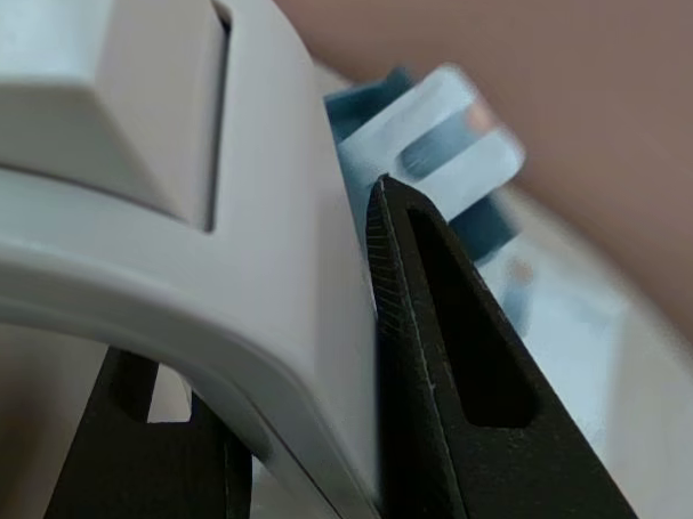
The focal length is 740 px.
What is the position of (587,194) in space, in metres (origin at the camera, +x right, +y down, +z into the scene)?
(0.135, -0.038, 0.438)

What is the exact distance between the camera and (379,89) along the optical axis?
40.0 cm

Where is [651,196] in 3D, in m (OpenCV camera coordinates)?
(0.164, -0.035, 0.425)

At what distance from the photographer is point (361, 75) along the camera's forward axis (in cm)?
40.8

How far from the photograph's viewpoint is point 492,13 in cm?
35.8

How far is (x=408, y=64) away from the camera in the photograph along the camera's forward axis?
0.394 metres

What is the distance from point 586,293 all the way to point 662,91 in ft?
0.429

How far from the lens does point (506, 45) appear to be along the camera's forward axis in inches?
14.59

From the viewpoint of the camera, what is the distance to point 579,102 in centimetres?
38.8

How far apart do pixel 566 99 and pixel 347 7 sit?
121 mm

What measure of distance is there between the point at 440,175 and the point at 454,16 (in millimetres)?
78

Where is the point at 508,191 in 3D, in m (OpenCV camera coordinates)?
(0.095, -0.042, 0.456)

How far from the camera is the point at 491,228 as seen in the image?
396mm

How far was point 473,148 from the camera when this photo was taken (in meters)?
0.388

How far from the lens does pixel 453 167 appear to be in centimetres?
38.5

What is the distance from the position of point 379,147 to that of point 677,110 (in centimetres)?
14.3

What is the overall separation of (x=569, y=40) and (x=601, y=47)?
0.015 meters
